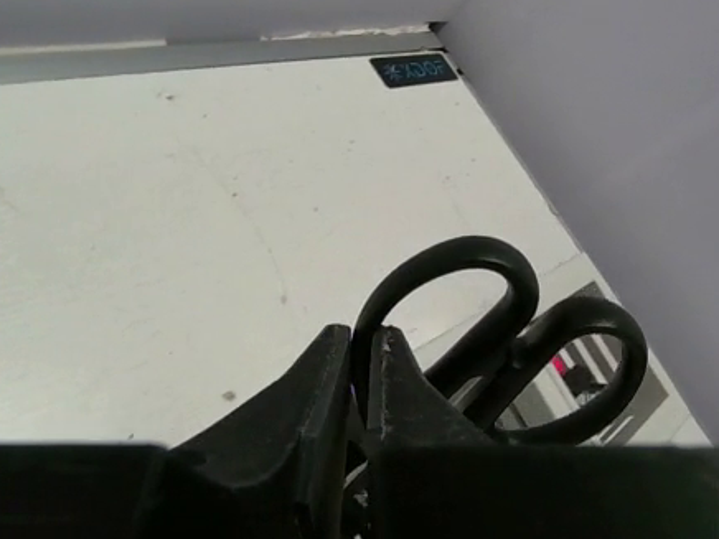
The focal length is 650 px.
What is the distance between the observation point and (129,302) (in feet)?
1.14

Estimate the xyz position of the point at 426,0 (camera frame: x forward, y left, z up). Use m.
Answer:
(0.632, -0.066, 0.264)

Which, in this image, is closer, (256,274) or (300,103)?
(256,274)

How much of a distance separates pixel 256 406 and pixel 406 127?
0.48 metres

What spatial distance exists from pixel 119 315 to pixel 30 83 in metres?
0.15

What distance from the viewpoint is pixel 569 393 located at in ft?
0.98

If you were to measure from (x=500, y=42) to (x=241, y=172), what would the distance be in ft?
1.19

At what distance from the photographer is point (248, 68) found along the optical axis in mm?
483

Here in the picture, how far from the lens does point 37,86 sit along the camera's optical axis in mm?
381

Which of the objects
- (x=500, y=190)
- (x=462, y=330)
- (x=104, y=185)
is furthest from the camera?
(x=500, y=190)

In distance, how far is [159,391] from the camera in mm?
333

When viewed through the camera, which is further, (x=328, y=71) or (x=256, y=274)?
(x=328, y=71)

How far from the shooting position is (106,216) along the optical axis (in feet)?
1.20

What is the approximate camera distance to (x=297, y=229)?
43.4 centimetres

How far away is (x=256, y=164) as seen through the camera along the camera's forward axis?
17.46 inches

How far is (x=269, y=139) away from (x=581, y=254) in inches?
12.59

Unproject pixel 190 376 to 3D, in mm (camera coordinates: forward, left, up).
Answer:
(346, 89, -57)

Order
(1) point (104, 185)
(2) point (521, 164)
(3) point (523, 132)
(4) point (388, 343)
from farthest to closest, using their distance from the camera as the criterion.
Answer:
1. (3) point (523, 132)
2. (2) point (521, 164)
3. (1) point (104, 185)
4. (4) point (388, 343)

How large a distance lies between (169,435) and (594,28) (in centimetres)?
51.6

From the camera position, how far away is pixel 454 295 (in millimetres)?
484

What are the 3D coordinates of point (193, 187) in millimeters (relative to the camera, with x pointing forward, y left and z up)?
(406, 102, 51)

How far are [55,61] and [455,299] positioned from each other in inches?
12.22

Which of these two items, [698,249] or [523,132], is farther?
[523,132]
